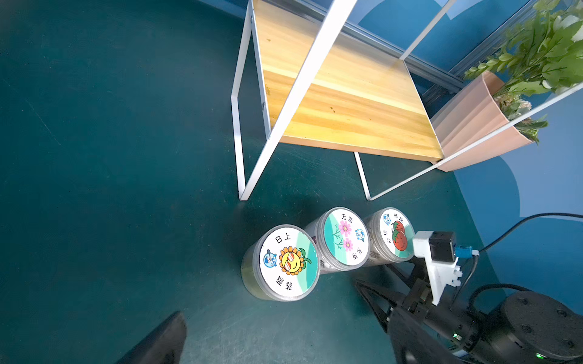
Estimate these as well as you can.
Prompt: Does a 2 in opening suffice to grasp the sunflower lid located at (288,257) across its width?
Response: No

